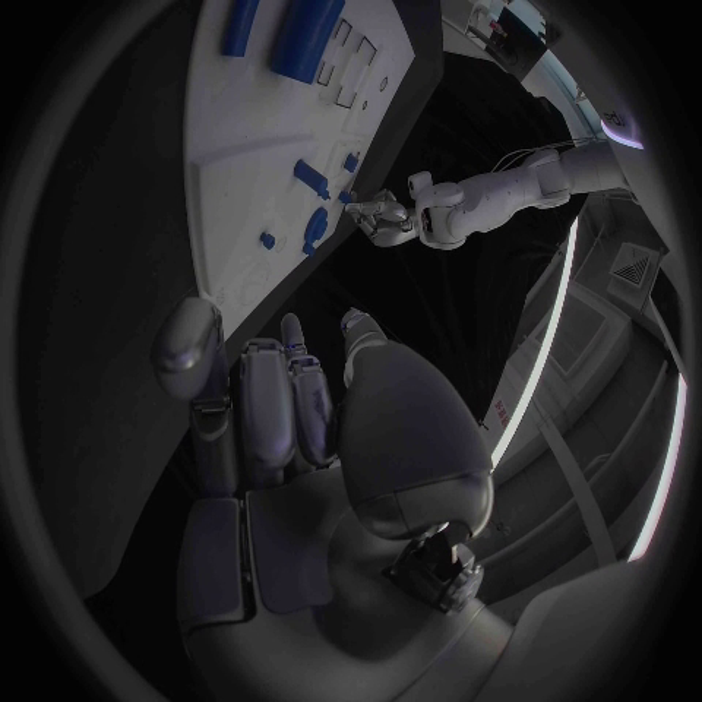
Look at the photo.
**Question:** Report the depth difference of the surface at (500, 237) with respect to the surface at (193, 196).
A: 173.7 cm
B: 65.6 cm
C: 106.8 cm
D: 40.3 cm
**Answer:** B

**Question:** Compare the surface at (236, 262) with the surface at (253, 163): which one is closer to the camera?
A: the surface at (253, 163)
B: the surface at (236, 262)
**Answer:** A

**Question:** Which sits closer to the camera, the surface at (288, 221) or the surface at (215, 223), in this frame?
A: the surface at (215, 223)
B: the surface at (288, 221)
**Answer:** A

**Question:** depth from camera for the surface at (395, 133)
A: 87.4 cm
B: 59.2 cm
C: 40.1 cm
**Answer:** C

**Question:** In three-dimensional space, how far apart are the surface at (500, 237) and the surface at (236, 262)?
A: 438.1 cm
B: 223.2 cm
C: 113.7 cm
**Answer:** C

